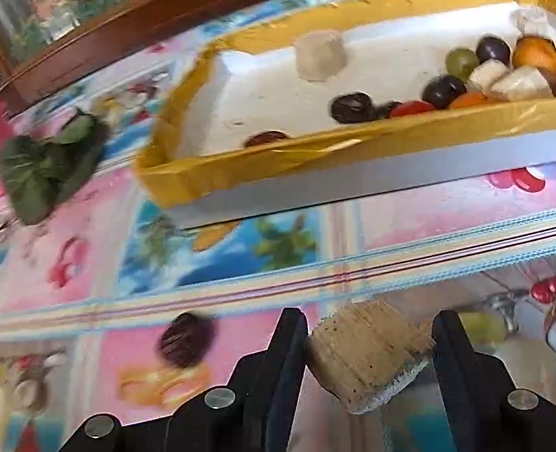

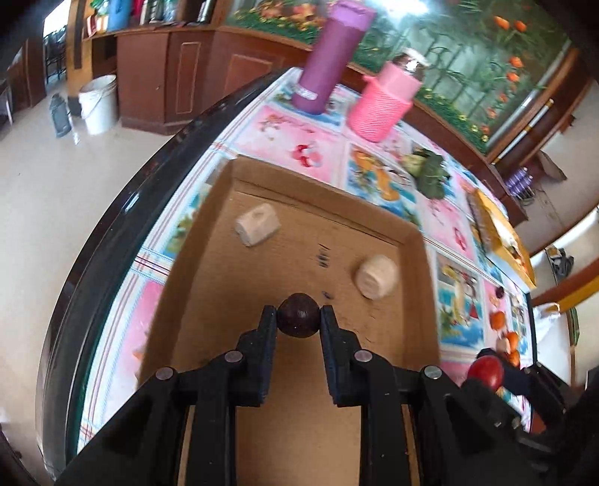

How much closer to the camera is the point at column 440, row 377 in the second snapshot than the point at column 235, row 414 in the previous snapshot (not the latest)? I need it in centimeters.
2.3
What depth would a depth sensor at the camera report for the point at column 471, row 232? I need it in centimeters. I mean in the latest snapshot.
36.3
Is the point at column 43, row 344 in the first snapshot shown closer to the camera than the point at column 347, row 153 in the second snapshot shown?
yep
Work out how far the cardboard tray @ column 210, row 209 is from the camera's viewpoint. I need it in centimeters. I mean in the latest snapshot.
16.7
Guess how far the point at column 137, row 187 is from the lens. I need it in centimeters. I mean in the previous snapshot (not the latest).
29.4
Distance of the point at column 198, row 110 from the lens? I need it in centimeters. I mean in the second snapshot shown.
114.8
